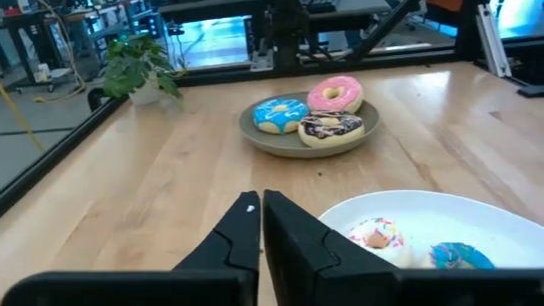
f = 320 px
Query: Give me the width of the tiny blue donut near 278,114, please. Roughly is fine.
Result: That'd be about 3 in.
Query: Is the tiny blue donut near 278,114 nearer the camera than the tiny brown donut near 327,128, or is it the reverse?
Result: The tiny brown donut is closest.
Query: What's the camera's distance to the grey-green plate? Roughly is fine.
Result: Roughly 18 in from the viewpoint.
